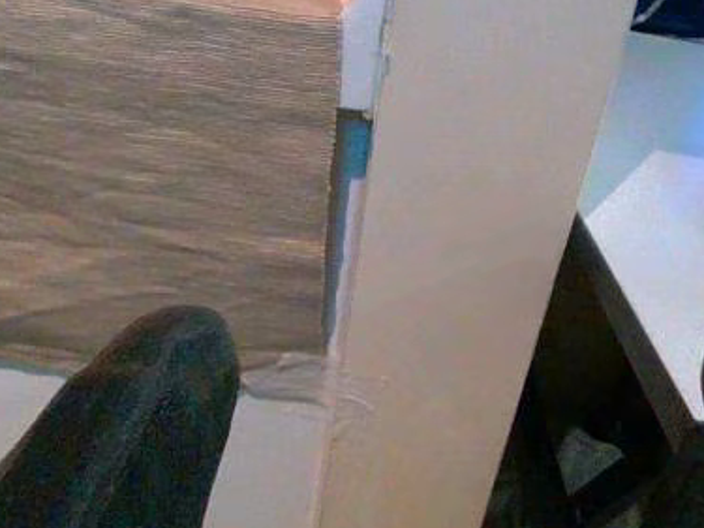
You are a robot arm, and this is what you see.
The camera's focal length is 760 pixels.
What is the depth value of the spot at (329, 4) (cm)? 30.2cm.
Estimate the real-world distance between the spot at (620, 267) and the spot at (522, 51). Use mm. Best guess: 99mm.
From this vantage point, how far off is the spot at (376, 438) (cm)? Close to 40.2cm.
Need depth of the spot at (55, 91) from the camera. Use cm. 31.1cm.
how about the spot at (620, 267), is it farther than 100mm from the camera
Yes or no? yes
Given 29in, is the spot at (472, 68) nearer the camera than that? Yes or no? yes
